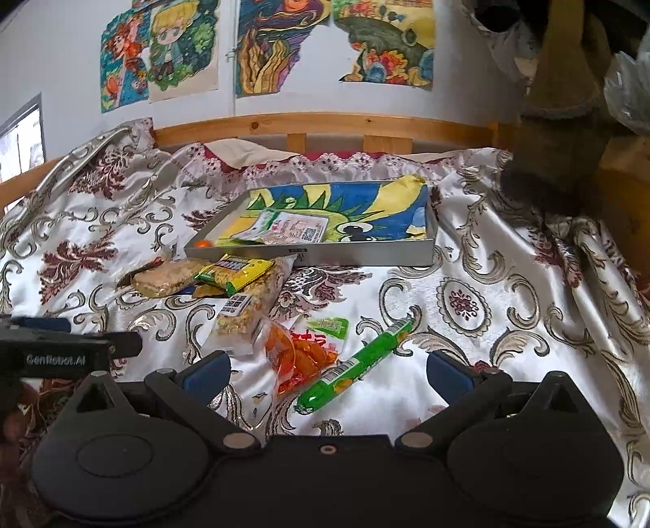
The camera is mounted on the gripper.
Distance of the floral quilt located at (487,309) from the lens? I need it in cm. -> About 29.6 centimetres.
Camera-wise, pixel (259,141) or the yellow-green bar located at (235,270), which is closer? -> The yellow-green bar located at (235,270).
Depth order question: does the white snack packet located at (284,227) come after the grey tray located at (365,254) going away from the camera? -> Yes.
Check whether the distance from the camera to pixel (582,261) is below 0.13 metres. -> No.
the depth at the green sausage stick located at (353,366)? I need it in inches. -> About 9.7 inches.
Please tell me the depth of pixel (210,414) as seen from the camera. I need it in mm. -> About 64 millimetres.
